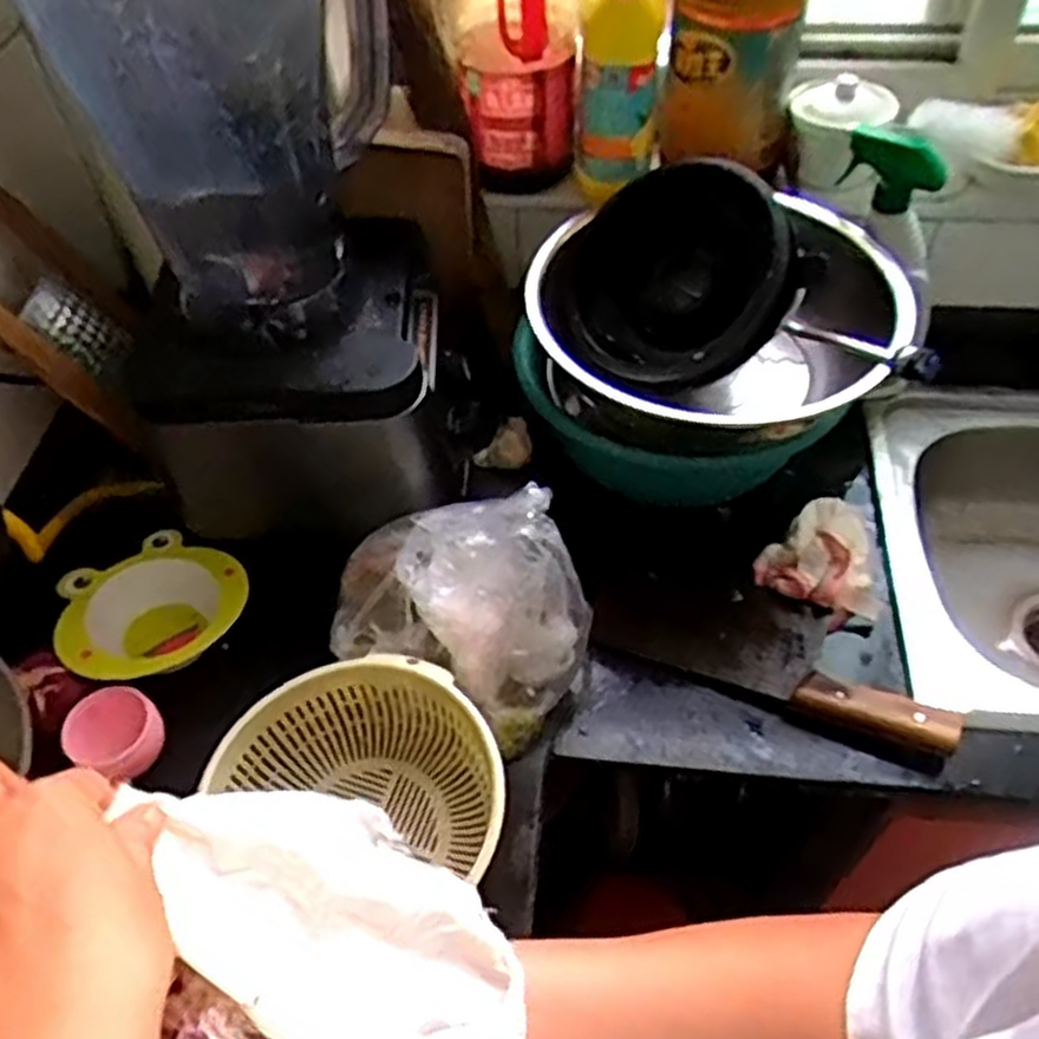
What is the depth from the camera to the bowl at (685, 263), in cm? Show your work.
Opposite edges: (542, 286), (798, 285)
True size across the line of sight ~ 20.8 cm
Size in the image = sqrt((798 - 542)**2 + (286 - 285)**2) = 256 px
Focal length ~ 910 px
Distance = focal length * true size / size in the image = 910 * 20.8 / 256 = 73.9 cm
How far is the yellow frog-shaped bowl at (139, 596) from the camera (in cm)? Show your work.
Opposite edges: (54, 653), (243, 565)
True size across the line of sight ~ 17.5 cm
Size in the image = sqrt((243 - 54)**2 + (653 - 565)**2) = 208 px
Distance = focal length * true size / size in the image = 910 * 17.5 / 208 = 76.6 cm
